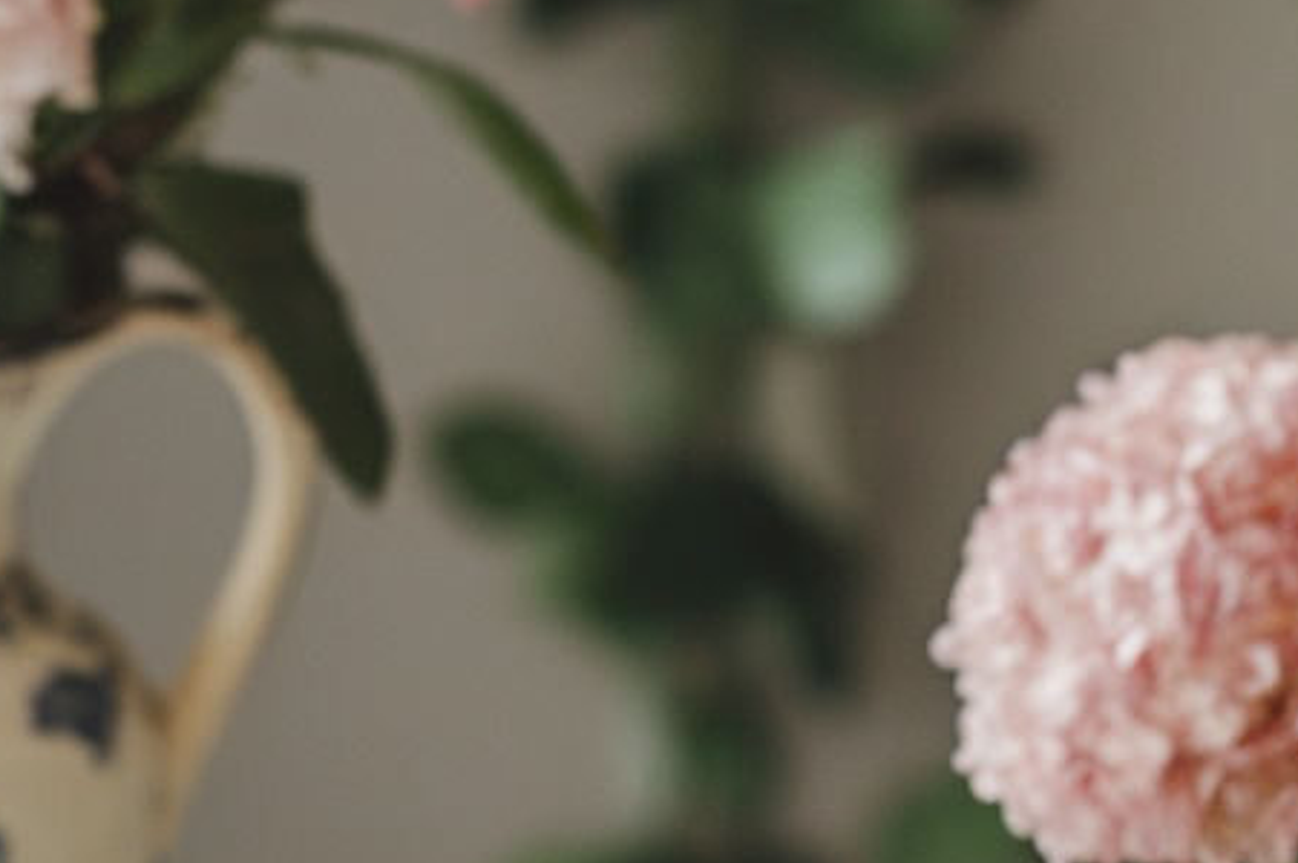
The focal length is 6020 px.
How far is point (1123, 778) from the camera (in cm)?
118.0
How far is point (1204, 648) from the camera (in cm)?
117.2
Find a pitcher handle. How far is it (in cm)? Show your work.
Location: (254, 542)
Edges: (171, 838), (200, 309)
Size in the image = √((200 − 171)² + (838 − 309)²) = 530 px
True size ≈ 13.1 cm
Distance = focal length × true size ÷ size in the image = 6020 × 13.1 ÷ 530 = 148.8 cm
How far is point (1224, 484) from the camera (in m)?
1.17
